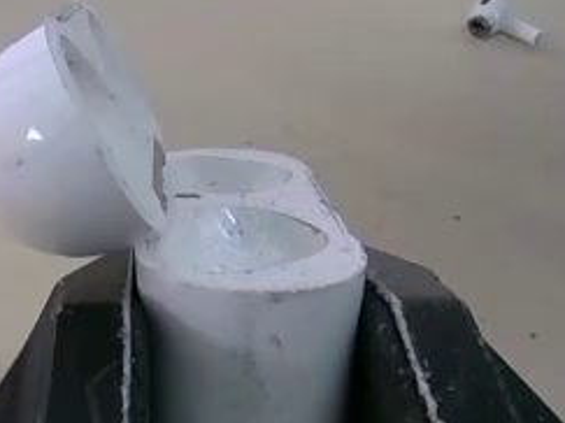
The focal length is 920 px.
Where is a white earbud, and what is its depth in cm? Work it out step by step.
Location: (491, 19)
Edges: (468, 14), (526, 22)
Span in pixels = sqrt((526 - 468)**2 + (22 - 14)**2) = 59 px
Real span ~ 2.1 cm
Depth = focal length * real span / span in pixels = 920 * 2.1 / 59 = 32.7 cm
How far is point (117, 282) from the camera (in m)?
0.081
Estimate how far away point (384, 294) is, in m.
0.078
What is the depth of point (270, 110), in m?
0.282
